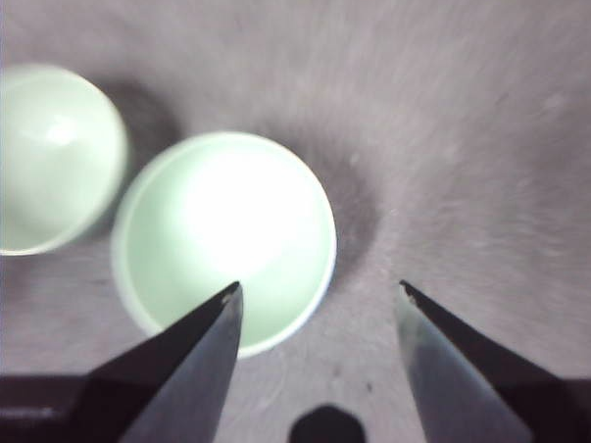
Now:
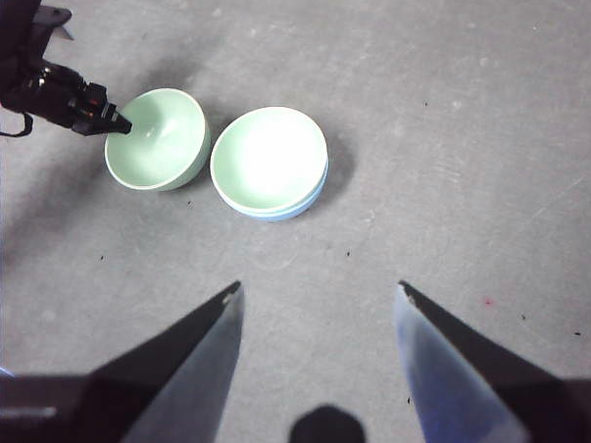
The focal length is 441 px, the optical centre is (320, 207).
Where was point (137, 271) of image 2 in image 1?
hidden
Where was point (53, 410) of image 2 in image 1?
on the gripper
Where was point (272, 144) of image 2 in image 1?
[236, 186]
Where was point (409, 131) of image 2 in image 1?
[471, 154]
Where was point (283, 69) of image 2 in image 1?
[253, 24]
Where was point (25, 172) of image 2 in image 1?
out of view
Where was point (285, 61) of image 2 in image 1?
[256, 9]
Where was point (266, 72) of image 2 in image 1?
[222, 29]
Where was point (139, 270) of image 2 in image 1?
hidden
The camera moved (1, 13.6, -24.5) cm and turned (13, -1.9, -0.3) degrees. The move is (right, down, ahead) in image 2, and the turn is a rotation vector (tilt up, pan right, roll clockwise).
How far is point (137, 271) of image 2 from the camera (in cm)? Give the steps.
Same point in image 1: hidden, so can't triangulate
Depth by eye ~ 52.6 cm
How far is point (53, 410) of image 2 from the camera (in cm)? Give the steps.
Same point in image 1: it moves with the camera, so can't triangulate
Depth by eye ~ 5.2 cm
